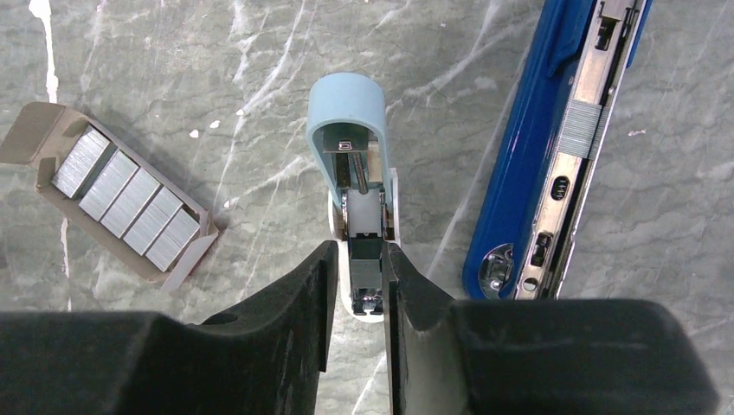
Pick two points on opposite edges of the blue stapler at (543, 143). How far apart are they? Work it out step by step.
Physical size ≈ 3.8 cm
Edges: (505, 131), (596, 160)
Apparent size = √((596 - 505)² + (160 - 131)²) = 96 px
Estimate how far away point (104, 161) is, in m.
0.17
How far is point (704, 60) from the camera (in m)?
0.15
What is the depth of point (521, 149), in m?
0.15
